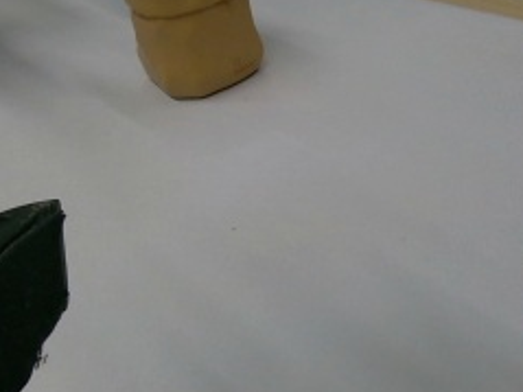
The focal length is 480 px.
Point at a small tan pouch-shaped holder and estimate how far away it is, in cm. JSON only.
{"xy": [200, 42], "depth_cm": 29.0}
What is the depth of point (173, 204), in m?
0.244
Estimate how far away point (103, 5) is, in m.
0.455
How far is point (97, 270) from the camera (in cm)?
21.9
